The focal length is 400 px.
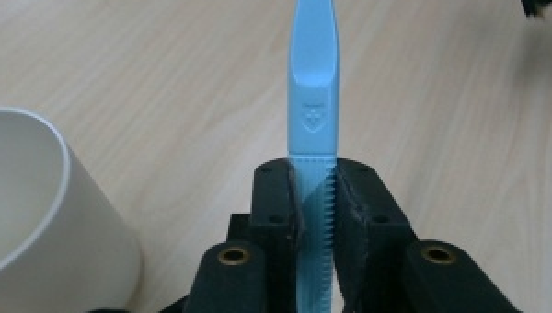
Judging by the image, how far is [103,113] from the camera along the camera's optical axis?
0.281 metres

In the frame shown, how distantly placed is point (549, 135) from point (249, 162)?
7.80 inches

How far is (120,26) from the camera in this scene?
331 millimetres

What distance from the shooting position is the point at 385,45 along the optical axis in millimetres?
311

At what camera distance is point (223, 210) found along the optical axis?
0.236 m

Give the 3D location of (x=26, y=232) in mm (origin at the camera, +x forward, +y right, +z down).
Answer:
(202, -127, 39)

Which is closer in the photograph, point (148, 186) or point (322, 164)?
point (322, 164)

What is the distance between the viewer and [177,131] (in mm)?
270

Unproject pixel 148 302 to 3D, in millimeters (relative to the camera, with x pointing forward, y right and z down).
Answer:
(208, -67, 77)

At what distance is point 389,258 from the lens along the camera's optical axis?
0.242ft

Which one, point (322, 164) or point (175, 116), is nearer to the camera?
point (322, 164)

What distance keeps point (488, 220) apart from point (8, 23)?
394mm

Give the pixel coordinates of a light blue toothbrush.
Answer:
(310, 109)

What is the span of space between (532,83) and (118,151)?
0.293 meters

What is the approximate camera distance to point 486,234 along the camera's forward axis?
0.224 metres

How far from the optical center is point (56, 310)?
16.3cm

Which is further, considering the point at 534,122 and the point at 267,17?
the point at 267,17

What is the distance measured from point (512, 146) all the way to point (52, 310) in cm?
27.1
